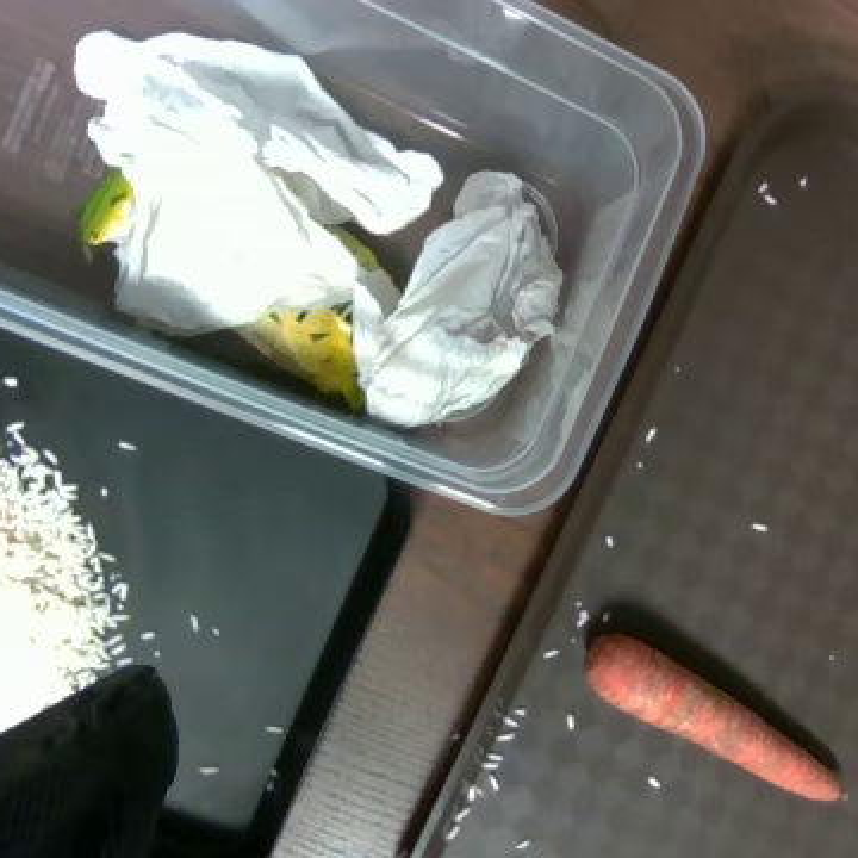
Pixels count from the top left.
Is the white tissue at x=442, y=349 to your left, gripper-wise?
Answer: Yes.
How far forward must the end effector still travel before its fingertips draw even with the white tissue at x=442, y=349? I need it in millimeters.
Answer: About 174 mm.
